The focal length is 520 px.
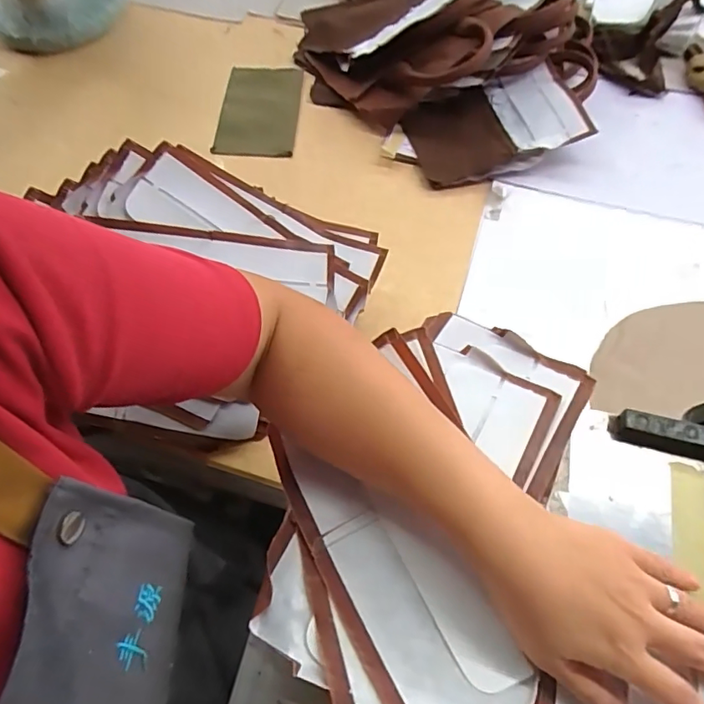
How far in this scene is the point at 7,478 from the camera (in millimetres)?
209

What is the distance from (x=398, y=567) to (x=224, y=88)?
0.726m

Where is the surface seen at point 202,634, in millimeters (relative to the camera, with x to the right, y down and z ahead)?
(-128, 241, 441)

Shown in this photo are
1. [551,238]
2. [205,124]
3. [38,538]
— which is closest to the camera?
[38,538]

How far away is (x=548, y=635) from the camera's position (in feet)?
0.876

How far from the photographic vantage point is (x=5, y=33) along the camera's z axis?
2.616 feet

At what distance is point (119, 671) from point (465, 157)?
64.1cm

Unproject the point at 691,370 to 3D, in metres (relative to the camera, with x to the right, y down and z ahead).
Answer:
(0.341, 0.019, 0.516)

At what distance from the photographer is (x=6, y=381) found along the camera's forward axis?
7.94 inches

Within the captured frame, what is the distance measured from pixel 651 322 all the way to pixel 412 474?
1.299 ft

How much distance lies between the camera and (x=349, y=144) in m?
0.714

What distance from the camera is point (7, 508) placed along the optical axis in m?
0.208

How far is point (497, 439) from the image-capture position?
0.356 m

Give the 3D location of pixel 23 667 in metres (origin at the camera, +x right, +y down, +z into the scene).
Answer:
(-0.120, 0.115, 0.188)

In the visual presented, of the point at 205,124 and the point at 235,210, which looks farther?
the point at 205,124

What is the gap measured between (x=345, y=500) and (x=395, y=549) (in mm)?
43

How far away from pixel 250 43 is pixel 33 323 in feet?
2.568

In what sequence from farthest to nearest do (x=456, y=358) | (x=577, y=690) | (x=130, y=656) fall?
(x=456, y=358), (x=577, y=690), (x=130, y=656)

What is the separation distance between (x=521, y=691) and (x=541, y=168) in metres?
0.604

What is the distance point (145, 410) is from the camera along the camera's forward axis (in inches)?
18.48

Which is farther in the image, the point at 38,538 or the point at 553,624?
the point at 553,624

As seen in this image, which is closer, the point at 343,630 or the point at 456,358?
the point at 343,630

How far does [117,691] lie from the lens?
9.39 inches
